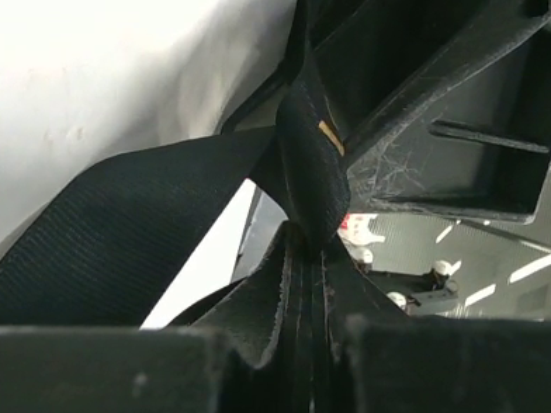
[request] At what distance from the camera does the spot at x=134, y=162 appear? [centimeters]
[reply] 11.1 cm.
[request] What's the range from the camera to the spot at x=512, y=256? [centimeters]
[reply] 351.8 cm.
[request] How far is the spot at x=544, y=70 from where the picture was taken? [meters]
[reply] 0.164 m.
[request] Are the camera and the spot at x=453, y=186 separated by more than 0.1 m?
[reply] Yes.
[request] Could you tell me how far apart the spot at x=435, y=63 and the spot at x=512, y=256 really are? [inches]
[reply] 146.1 in.
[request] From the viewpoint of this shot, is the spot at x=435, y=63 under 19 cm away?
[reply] Yes.
